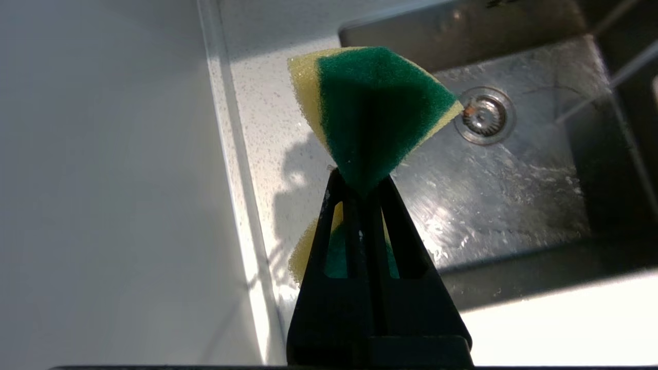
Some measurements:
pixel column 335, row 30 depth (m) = 0.457
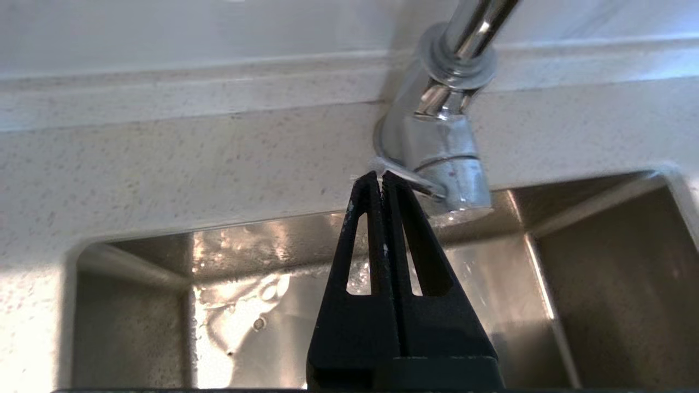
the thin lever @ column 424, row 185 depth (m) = 0.204
